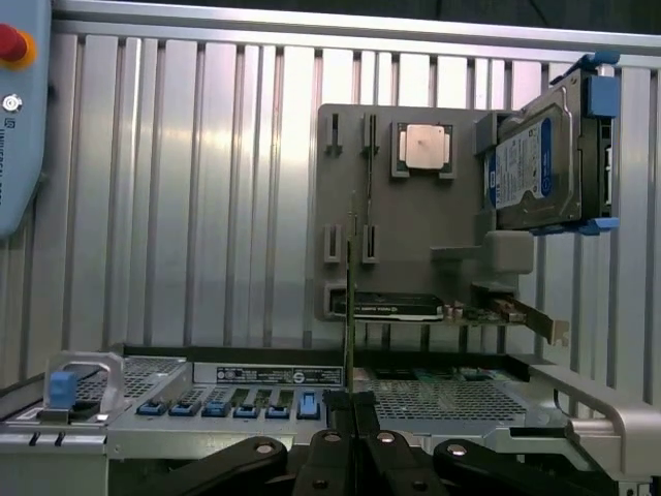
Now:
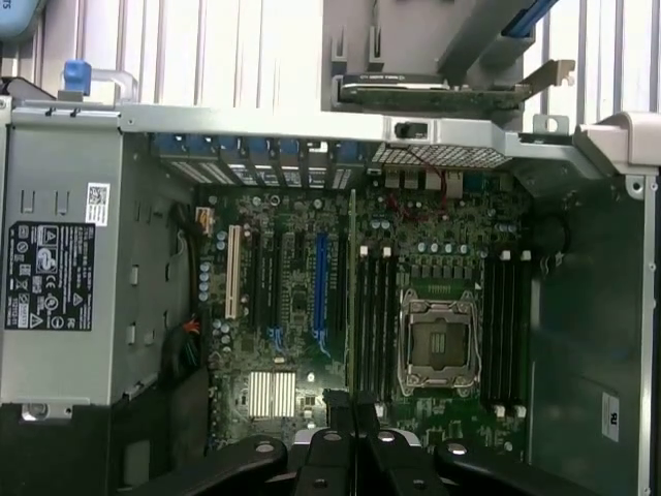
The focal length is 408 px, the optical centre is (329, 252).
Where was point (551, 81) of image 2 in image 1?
[545, 334]
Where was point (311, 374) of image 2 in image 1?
out of view
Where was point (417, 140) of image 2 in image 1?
hidden
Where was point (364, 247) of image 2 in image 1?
hidden
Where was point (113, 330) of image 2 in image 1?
out of view
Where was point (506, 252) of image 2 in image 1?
hidden
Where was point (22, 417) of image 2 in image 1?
out of view
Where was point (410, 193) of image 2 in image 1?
hidden
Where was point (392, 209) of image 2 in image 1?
hidden
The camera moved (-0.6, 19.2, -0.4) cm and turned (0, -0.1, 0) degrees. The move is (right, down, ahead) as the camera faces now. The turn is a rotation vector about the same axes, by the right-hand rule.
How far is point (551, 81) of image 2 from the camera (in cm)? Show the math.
Match in image 1: (545, 334)
Lens distortion: small
Corrected for the turn = (545, 334) rotated by (0, 0.1, 0) degrees = (546, 334)
Shift in y = 334 - 81 = 253 px
Pixels from centre = 334 - 252 = 82 px
Depth = (focal length * move down - pixels from centre * move ahead) / shift = (408 * 19.2 - 82 * (-0.4)) / 253 = (7833.6 - (-32.8)) / 253 = 7866.4 / 253 = 31.1 cm
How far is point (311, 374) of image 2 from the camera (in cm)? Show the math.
Match in image 1: out of view, so can't triangulate
Estimated depth ≈ 38.6 cm
